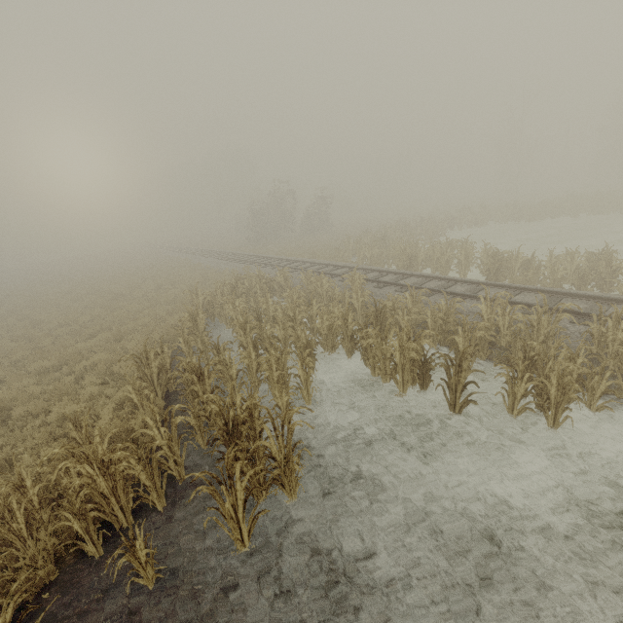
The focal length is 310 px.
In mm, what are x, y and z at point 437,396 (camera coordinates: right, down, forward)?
(3188, 2154, 7879)

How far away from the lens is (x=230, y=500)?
4.50m

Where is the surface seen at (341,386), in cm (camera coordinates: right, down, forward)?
(83, 212, 875)

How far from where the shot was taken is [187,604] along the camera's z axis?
4.32 m

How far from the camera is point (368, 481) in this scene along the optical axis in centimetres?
581

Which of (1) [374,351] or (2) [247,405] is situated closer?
(2) [247,405]

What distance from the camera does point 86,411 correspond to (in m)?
8.50

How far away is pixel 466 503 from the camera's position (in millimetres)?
5195

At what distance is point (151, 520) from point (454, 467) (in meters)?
5.61

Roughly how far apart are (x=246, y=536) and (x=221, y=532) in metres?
0.67

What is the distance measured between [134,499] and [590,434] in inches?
357

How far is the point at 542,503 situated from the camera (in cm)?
505

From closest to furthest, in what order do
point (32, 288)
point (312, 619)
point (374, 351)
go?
point (312, 619) < point (374, 351) < point (32, 288)

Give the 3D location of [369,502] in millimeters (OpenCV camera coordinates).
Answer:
(1005, 3320, 5406)

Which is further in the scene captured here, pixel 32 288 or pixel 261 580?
pixel 32 288

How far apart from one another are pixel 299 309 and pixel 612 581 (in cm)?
875

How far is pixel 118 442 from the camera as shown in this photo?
729 cm

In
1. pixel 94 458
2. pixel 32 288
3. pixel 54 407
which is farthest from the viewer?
pixel 32 288

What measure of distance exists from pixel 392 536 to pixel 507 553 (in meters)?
1.59

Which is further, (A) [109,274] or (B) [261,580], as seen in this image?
(A) [109,274]

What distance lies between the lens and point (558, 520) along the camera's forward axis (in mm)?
4789

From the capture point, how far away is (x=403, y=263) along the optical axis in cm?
1755
